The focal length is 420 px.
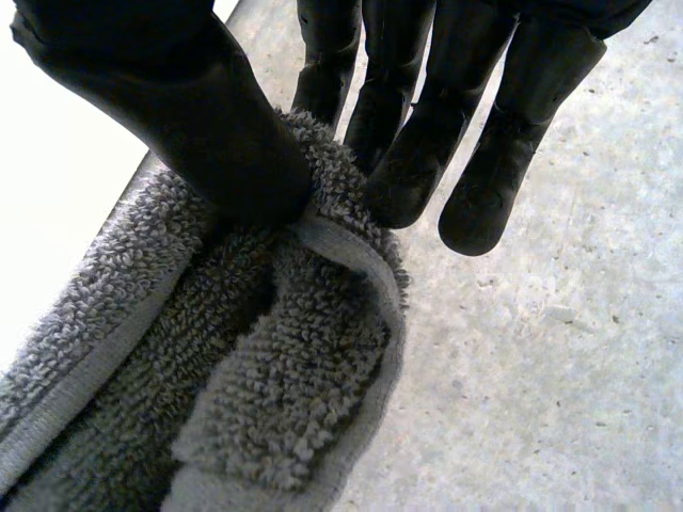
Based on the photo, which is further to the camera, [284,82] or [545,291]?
[284,82]

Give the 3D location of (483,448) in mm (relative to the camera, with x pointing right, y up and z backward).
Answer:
(217, -291, -620)

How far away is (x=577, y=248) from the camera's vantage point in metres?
0.660

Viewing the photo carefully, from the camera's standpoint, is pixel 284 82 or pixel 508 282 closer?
pixel 508 282

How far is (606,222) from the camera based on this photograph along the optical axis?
0.659 meters

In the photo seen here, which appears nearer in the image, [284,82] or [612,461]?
[612,461]

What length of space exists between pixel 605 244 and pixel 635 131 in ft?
0.667

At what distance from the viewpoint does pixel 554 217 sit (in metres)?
0.681

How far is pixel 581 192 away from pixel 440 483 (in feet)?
1.670

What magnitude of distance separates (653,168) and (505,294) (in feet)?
1.022

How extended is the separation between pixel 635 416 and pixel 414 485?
32.9cm

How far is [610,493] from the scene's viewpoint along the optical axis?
568 mm

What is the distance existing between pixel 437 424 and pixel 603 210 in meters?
0.429

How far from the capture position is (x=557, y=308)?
0.645 metres

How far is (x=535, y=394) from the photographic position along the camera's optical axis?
0.622 m

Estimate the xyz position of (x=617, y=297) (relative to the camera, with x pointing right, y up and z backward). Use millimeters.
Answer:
(422, -67, -628)

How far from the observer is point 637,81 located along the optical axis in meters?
0.706

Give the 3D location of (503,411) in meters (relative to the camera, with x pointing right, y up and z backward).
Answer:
(0.248, -0.238, -0.627)

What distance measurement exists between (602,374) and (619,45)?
0.567 m

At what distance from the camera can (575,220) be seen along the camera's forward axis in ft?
2.206

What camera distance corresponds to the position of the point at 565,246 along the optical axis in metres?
0.666
